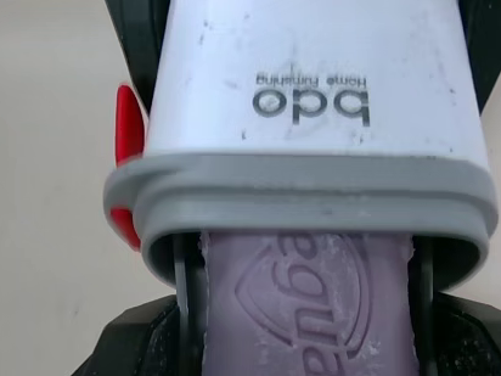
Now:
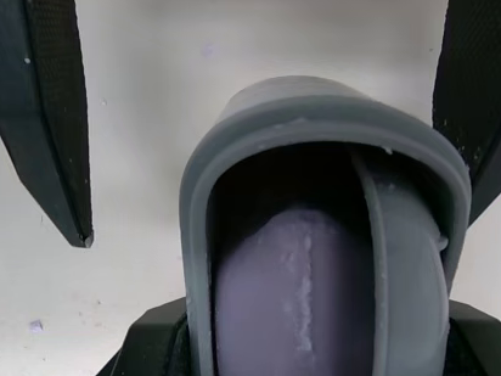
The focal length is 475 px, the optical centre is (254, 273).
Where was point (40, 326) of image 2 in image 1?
out of view
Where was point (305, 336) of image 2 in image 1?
moved
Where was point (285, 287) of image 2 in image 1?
moved
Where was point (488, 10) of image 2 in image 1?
moved
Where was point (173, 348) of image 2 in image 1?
on the gripper
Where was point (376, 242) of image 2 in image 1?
moved
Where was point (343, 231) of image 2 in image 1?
moved
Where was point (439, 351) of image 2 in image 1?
on the gripper
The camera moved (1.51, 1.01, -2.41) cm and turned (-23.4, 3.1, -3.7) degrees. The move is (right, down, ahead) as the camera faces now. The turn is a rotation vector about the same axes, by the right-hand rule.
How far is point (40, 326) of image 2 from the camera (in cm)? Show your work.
Same point in image 1: out of view, so can't triangulate
Depth by eye ≈ 14.2 cm
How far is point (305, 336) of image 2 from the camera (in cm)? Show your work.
Same point in image 1: it moved, so can't triangulate
Depth by eye ≈ 6.0 cm
